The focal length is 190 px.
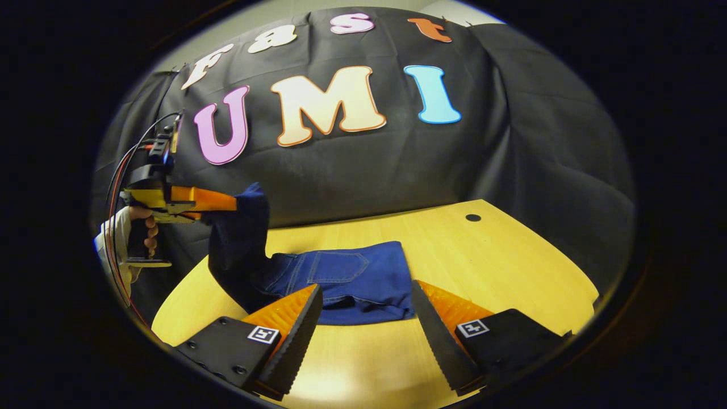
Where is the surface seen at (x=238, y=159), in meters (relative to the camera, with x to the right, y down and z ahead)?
(-0.470, -0.210, 0.533)

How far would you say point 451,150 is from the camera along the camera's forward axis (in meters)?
0.566

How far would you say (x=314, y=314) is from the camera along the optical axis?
10.9 cm

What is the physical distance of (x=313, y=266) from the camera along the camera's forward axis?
37.0 cm

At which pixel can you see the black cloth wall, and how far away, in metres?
[352,165], 0.576 metres

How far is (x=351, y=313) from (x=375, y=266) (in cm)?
12.1

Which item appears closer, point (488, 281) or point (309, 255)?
point (488, 281)

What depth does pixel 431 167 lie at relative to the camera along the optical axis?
58.8cm

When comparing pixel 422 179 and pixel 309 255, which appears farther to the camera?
pixel 422 179

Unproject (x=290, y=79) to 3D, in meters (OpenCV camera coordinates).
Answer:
(-0.263, -0.521, 0.446)

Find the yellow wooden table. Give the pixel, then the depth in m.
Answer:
(500, 255), 0.330 m

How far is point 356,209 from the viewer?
64.8cm

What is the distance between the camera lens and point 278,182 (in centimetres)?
58.5

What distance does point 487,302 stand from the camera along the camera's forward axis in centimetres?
22.9

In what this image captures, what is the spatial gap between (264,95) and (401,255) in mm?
732

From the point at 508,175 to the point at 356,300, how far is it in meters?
0.833

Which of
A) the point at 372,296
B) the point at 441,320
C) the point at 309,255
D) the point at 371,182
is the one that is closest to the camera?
the point at 441,320

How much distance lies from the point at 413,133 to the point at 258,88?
1.991ft

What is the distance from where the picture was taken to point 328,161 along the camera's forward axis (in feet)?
1.861

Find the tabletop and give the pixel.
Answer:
(472, 217)
